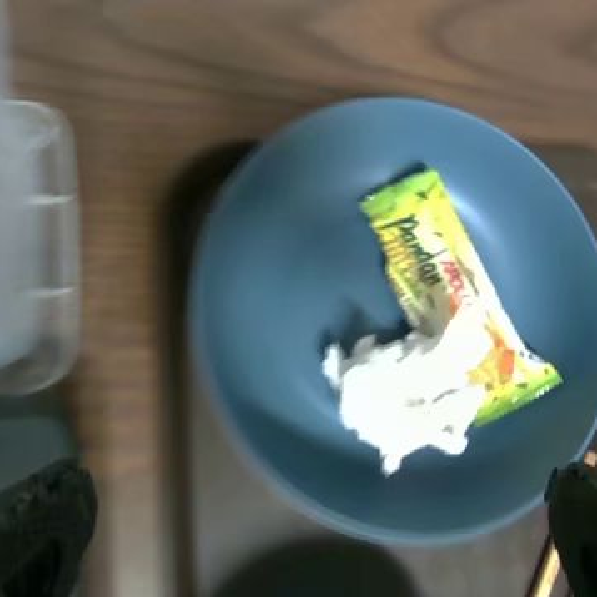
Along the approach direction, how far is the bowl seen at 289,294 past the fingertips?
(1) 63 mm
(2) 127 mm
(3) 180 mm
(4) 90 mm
3

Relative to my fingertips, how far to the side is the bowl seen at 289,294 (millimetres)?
16 mm left

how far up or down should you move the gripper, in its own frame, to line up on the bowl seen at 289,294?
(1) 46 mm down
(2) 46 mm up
1

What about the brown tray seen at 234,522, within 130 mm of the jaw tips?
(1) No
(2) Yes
1

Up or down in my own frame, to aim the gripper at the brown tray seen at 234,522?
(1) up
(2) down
2

